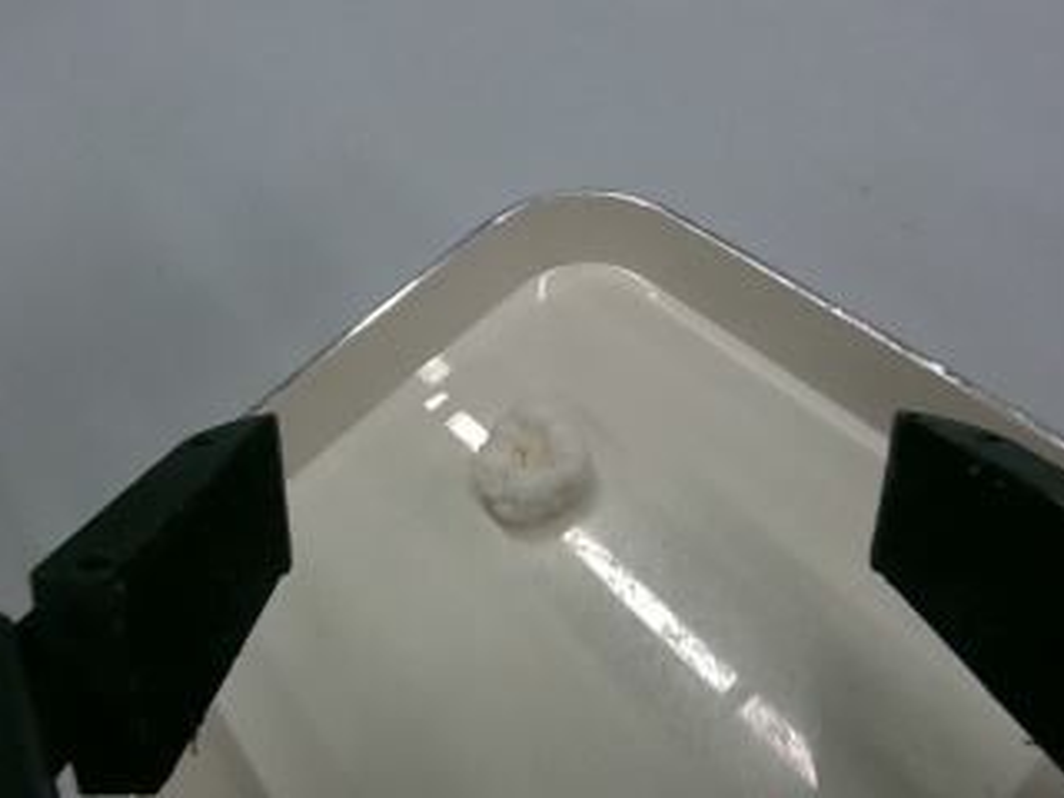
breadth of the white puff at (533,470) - 2 centimeters
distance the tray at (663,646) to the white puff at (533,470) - 4 centimeters
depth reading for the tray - 13 centimeters
